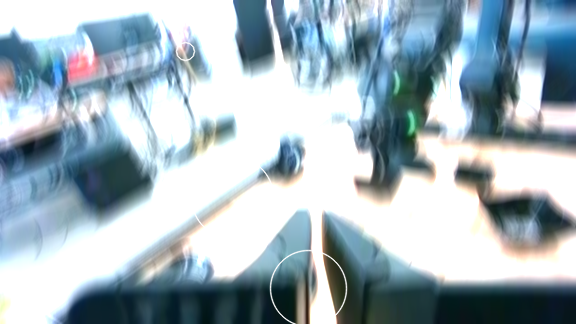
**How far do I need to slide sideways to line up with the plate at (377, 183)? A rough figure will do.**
right: 13 cm

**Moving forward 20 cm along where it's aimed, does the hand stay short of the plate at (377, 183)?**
yes

